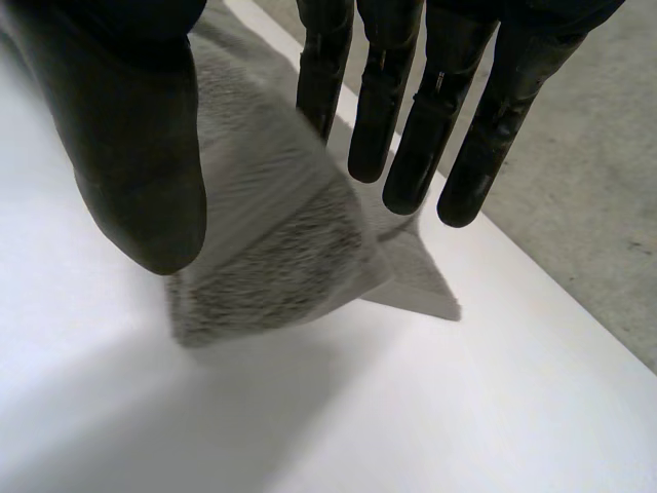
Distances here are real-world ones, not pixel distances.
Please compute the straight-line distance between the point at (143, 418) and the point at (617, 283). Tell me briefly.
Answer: 62.6 cm or so.
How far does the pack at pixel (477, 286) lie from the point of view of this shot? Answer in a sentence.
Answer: I don't see any pack in this image.
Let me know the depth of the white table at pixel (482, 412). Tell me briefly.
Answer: About 27.6 cm.
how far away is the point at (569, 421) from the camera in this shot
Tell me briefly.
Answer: 33.1 cm from the camera.
